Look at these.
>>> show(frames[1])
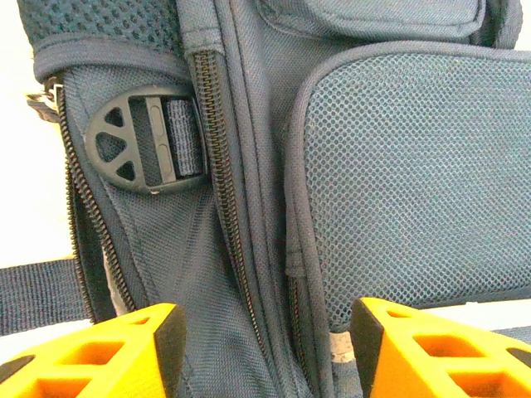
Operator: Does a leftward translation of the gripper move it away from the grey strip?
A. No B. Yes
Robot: A. No
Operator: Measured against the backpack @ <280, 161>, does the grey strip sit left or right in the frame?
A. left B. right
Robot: A. left
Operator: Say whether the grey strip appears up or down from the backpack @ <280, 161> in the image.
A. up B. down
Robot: A. up
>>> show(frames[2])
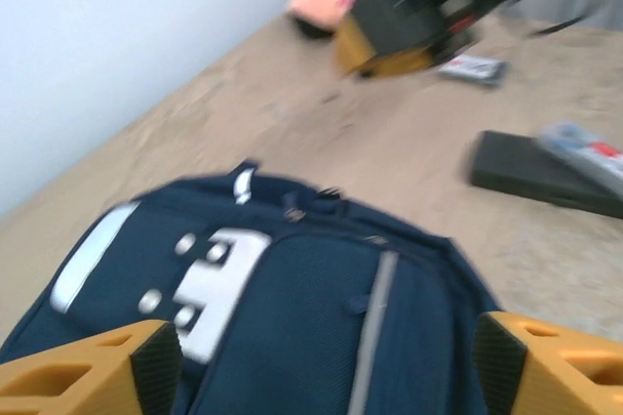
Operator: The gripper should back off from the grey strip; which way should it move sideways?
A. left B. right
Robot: A. left
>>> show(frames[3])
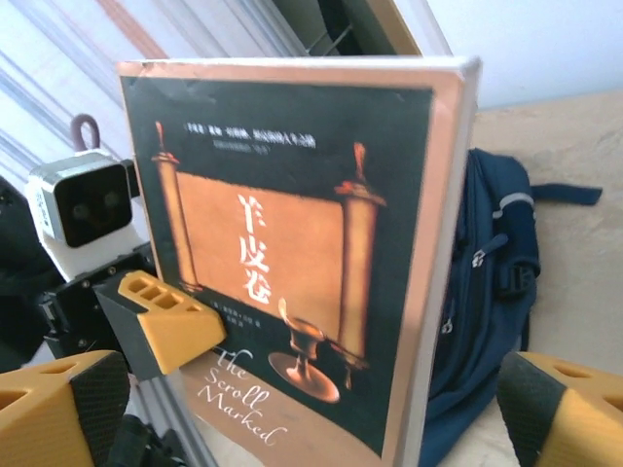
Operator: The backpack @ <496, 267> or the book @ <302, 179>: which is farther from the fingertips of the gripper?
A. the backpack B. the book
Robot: A. the backpack
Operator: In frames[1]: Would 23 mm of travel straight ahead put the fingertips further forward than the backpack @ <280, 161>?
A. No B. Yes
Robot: A. No
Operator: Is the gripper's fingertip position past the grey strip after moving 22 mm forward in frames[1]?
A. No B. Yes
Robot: A. No
